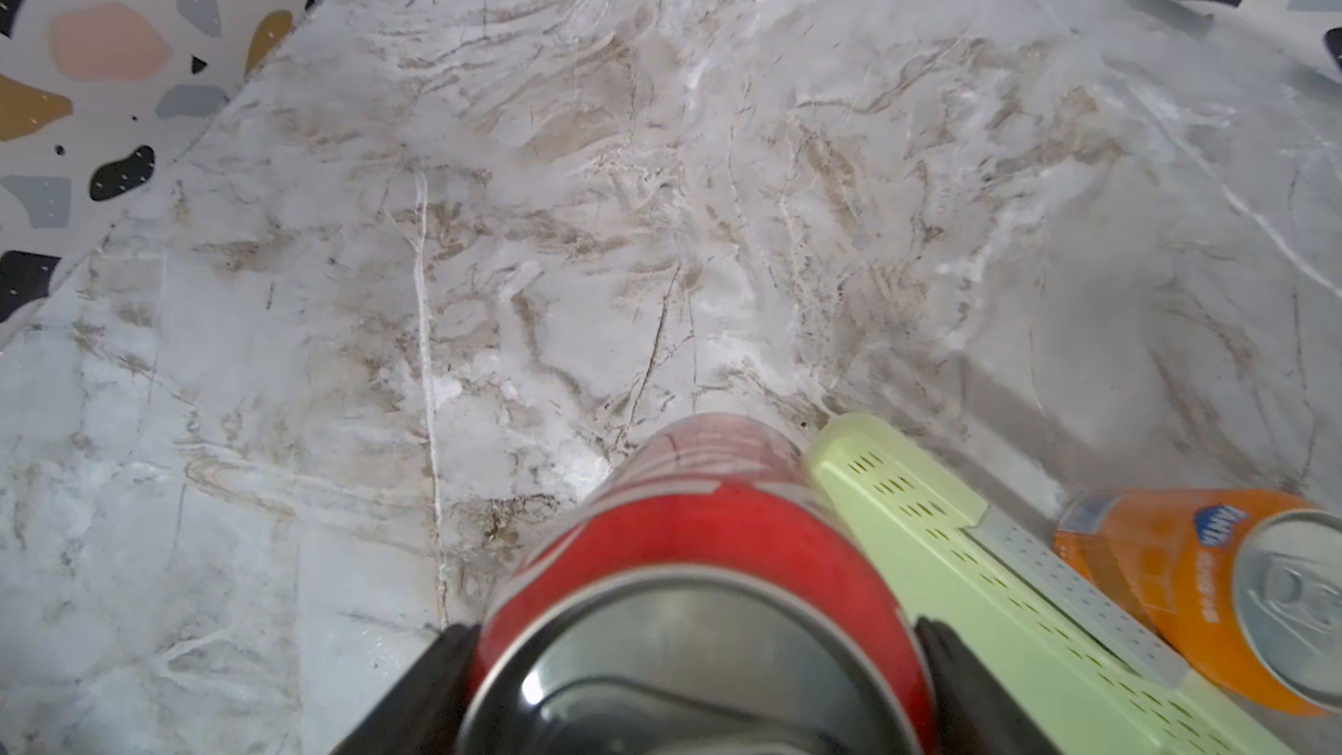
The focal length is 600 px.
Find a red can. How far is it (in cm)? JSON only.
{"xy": [697, 670], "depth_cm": 6.8}
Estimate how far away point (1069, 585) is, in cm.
21.8
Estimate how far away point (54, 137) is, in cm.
39.4
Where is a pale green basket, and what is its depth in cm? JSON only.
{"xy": [1169, 751], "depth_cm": 26.3}
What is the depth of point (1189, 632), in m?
0.201
